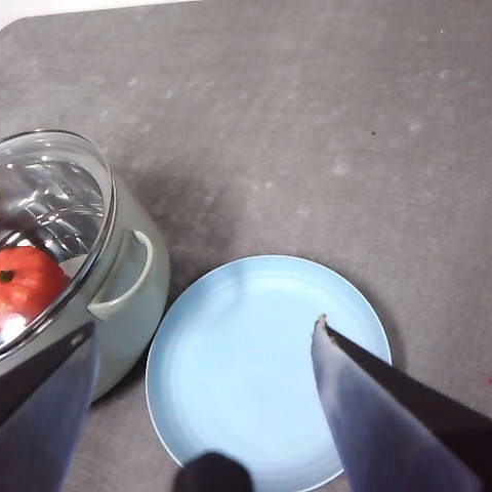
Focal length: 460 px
Of two statements, 'the pumpkin is left of the centre' and 'the pumpkin is right of the centre', which is true, the first or the second?
Answer: the first
If the pumpkin were pushed directly away from the centre of the photo, which way would it move in the image, right or left?
Answer: left
